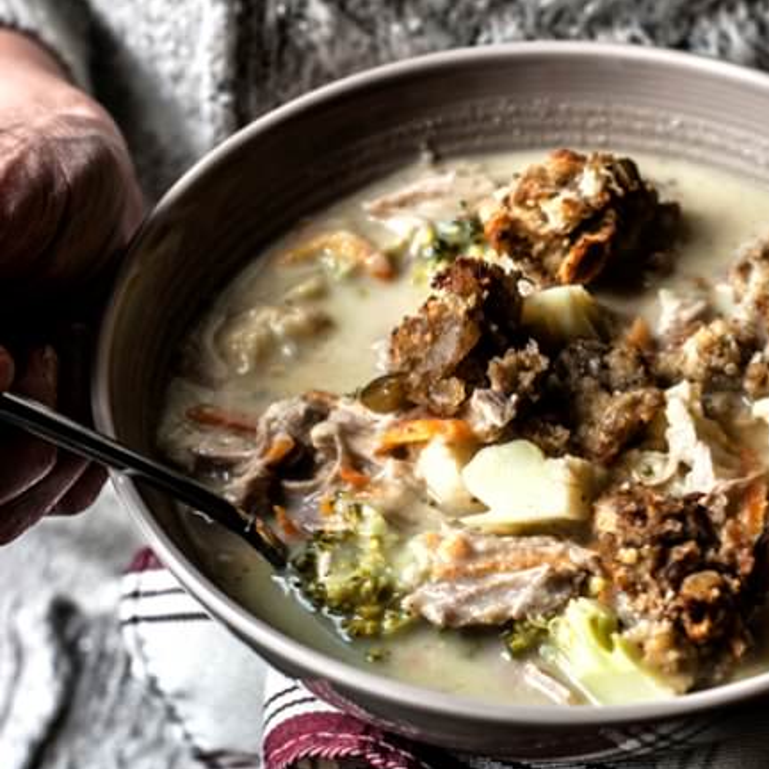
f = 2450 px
Q: Not the length, the width: how wide is the shredded carrot piece at pixel <342, 253>? Measure in cm. Reply in plain English.
A: Best guess: 0.7 centimeters.
Q: How wide is the shredded turkey meat at pixel <497, 579> from the gripper's point of view? Measure in cm. Reply in plain English.
A: Approximately 1.6 centimeters.
Q: How long does the shredded turkey meat at pixel <497, 579> measure from end to end? Measure in cm. Reply in plain English.
A: It measures roughly 3.5 centimeters.
Q: I'd like the distance from the camera to the shredded carrot piece at pixel <342, 253>. Measure in cm. Reply in plain English.
A: It's 53.0 centimeters away.
